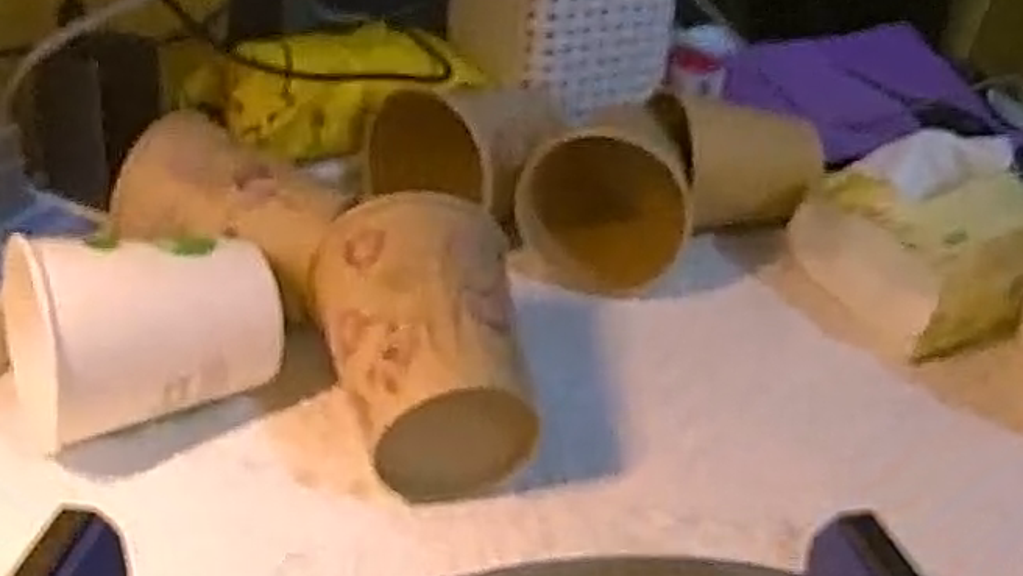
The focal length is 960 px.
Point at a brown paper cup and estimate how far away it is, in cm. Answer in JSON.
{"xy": [417, 308], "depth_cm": 29.4}
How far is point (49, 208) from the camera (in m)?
0.39
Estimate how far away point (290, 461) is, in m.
0.31
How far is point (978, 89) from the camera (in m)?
0.58
